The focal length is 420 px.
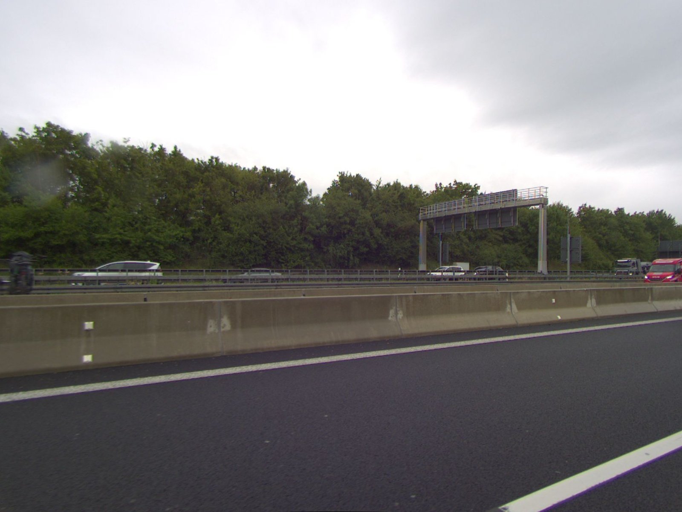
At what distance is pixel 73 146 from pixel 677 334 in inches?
1889

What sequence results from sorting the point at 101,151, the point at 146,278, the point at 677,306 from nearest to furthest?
1. the point at 677,306
2. the point at 146,278
3. the point at 101,151

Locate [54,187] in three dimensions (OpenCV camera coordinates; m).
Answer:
(-27.20, -6.27, 39.66)

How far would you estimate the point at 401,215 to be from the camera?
2239 inches

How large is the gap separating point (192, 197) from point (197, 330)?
39.2 meters

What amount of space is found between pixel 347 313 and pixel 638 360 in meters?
4.63

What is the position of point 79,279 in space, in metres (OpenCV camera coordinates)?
(-5.97, 0.51, 9.51)

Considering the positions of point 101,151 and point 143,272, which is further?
point 101,151

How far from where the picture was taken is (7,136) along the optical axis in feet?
122

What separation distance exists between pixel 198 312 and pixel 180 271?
809 inches

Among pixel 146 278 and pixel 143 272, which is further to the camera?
pixel 143 272

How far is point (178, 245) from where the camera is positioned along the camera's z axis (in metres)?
41.3

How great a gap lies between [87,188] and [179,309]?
136 ft

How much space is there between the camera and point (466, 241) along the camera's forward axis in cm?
6177

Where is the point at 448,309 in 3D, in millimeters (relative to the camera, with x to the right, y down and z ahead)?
(2340, 1117, 9134)

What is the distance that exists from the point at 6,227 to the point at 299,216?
142ft

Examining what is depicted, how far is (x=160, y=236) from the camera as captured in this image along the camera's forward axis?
3900 centimetres

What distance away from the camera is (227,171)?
165 ft

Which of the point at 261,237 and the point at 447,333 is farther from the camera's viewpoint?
the point at 261,237

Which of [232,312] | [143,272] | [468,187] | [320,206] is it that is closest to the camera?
[232,312]

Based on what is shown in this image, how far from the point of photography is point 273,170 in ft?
170

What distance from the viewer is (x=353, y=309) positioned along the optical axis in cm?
784

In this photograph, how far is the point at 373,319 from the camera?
8052 millimetres
